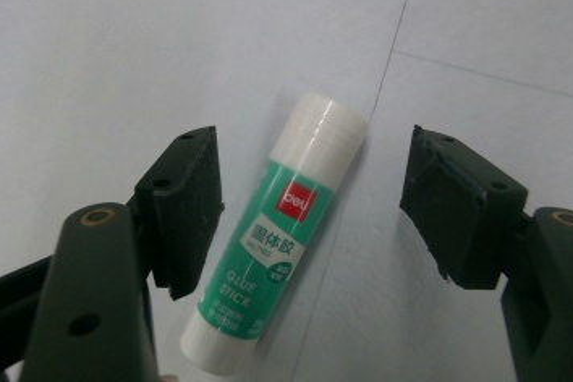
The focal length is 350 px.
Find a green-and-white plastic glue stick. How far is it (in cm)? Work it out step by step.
Location: (274, 237)
Endpoints: (240, 221), (304, 254)
Span in the image = sqrt((304 - 240)**2 + (254 - 221)**2) = 72 px
Real span ~ 2.3 cm
Depth = focal length * real span / span in the image = 350 * 2.3 / 72 = 11.2 cm
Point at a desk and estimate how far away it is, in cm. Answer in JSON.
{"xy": [68, 67], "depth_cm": 14.3}
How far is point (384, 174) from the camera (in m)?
0.13
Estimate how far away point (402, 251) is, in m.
0.13
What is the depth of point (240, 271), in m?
0.11
